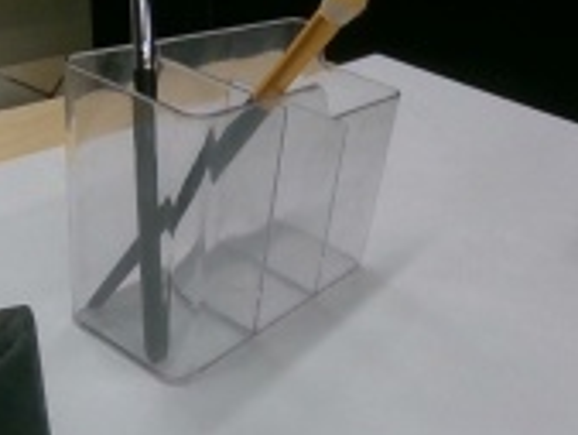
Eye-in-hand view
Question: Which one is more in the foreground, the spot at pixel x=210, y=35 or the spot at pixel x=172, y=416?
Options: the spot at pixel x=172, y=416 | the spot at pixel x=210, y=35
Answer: the spot at pixel x=172, y=416

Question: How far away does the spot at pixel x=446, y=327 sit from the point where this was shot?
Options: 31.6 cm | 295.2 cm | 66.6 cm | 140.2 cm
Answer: 31.6 cm

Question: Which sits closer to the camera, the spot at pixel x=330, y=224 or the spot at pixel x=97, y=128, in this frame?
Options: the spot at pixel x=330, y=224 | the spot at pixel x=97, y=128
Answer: the spot at pixel x=97, y=128

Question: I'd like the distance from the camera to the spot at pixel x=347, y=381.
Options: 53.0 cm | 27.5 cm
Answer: 27.5 cm

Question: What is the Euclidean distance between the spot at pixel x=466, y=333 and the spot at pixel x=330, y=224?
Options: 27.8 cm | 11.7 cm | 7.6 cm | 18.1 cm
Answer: 7.6 cm

